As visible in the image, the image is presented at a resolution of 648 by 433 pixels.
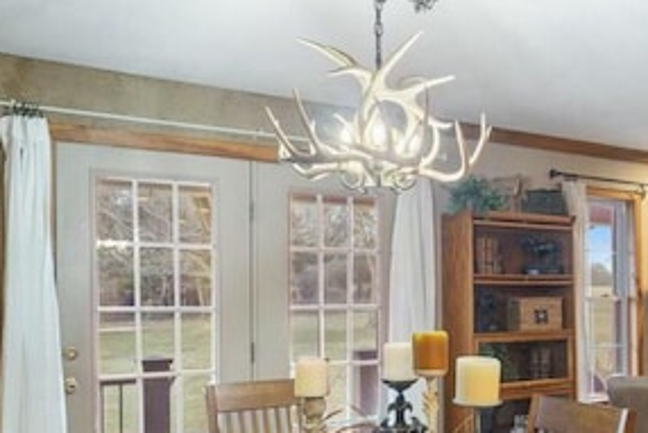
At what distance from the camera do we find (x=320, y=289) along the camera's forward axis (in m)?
4.17

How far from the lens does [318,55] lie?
11.6ft

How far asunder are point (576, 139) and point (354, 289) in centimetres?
207

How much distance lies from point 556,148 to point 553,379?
5.33 feet

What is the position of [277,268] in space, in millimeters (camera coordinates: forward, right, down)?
(4030, -227, 289)

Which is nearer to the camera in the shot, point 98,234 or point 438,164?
point 98,234

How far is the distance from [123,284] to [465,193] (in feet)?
6.53

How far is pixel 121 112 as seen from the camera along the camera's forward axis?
387 centimetres

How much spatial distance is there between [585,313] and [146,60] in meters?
3.22

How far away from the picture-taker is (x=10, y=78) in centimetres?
370

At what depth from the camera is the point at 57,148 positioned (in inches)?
147

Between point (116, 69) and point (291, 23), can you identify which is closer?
point (291, 23)

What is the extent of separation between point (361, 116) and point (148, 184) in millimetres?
1972

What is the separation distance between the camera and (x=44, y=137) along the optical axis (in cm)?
363

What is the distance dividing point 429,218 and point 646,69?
59.1 inches

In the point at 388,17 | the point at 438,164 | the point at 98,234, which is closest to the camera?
the point at 388,17

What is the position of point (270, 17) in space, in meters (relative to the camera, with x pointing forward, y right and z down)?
(3.12, -0.18, -0.77)

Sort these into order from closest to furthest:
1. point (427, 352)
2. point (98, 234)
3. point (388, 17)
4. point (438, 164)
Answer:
point (427, 352) < point (388, 17) < point (98, 234) < point (438, 164)

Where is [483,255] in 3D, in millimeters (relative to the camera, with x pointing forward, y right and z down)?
(4571, 1015, 242)

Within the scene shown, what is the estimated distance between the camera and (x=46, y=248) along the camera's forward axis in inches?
139

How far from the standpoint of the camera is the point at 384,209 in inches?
174

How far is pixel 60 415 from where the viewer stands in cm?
344

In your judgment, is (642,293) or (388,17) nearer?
(388,17)
